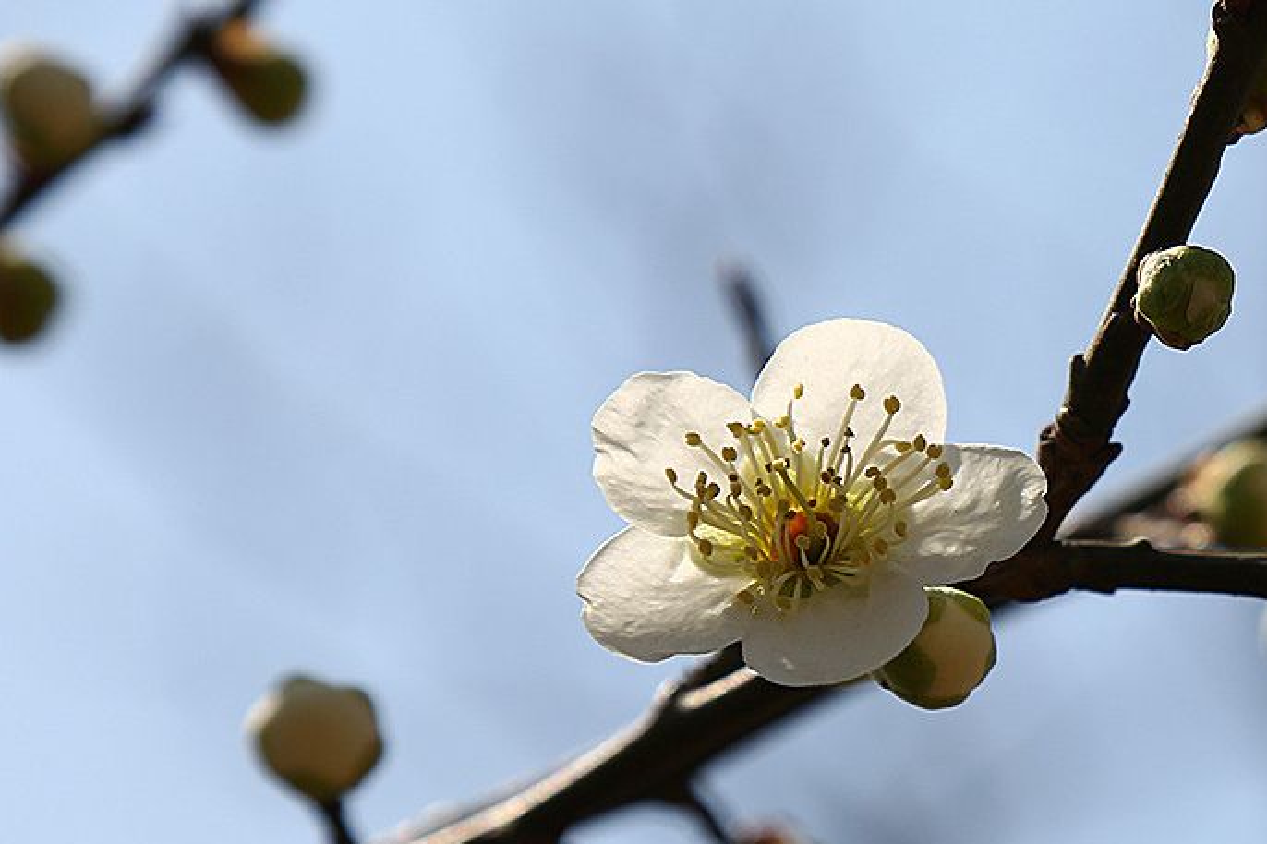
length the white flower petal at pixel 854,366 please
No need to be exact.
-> 1 centimetre
